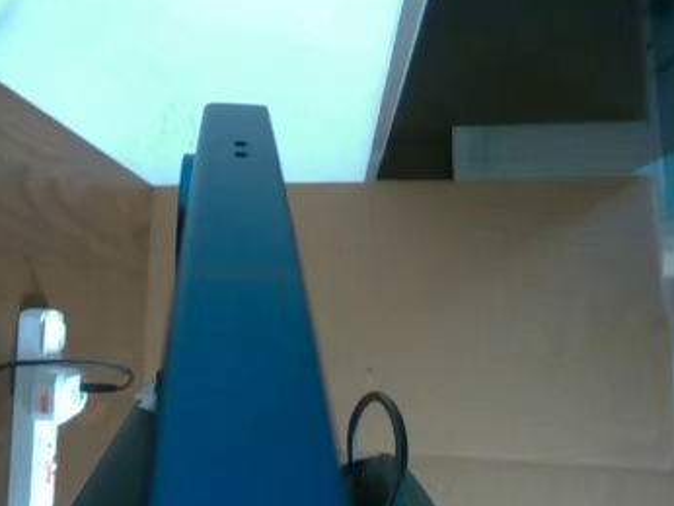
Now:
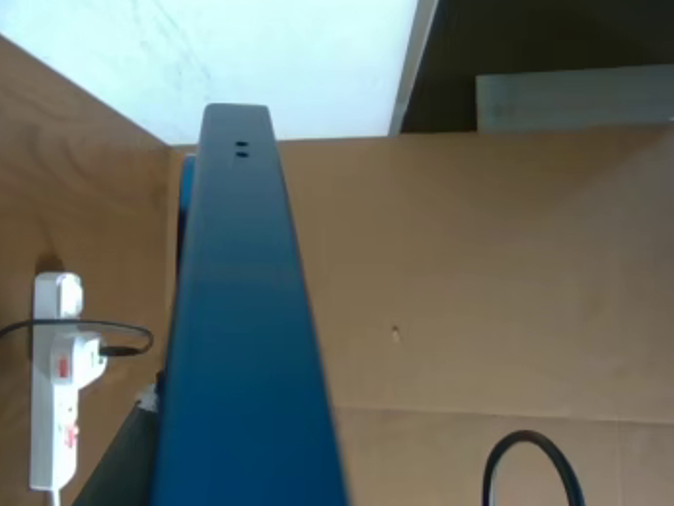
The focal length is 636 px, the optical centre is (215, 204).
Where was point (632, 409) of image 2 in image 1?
[598, 453]
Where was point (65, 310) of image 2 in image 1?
[48, 346]
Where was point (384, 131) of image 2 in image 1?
[361, 177]
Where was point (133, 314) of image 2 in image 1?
[114, 352]
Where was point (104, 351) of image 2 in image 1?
[84, 387]
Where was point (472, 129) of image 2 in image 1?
[448, 177]
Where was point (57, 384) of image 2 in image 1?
[38, 419]
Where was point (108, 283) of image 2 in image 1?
[90, 321]
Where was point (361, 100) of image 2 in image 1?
[338, 147]
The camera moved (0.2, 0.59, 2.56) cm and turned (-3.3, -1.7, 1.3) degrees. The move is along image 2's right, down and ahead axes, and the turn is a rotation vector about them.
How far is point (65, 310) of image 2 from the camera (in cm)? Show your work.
Match in image 1: (48, 346)
Lens distortion: small
With the camera's turn undone = (48, 346) rotated by (3.3, 1.7, -1.3) degrees = (73, 311)
Disparity in x = 73 - 65 = 8 px, too small to triangulate
Depth ≈ 61.5 cm
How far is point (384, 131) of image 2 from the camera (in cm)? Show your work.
Match in image 1: (361, 177)
Lens distortion: small
With the camera's turn undone = (361, 177) rotated by (3.3, 1.7, -1.3) degrees = (381, 136)
Disparity in y = 136 - 131 = 5 px, too small to triangulate
Depth ≈ 94.2 cm
